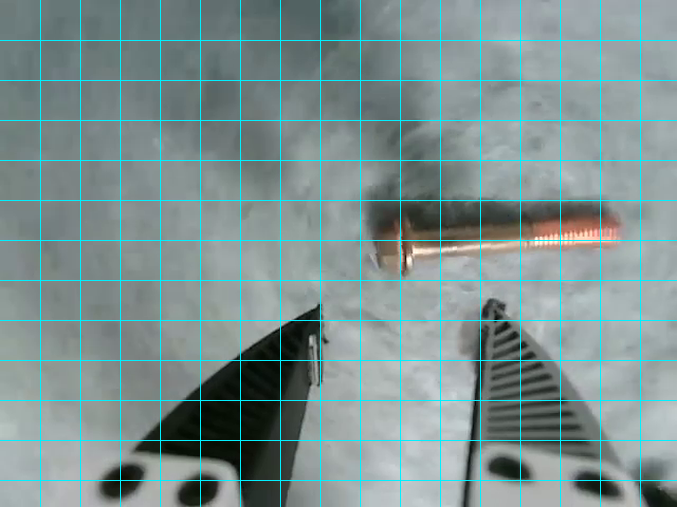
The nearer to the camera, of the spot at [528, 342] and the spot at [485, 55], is the spot at [528, 342].
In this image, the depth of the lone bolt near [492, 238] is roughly 14.7 centimeters.
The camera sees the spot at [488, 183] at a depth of 14.6 centimeters.
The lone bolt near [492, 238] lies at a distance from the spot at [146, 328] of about 11.8 centimeters.
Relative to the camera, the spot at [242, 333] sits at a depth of 16.4 centimeters.
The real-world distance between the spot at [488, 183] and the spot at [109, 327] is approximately 13.4 centimeters.
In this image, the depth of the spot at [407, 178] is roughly 14.6 centimeters.
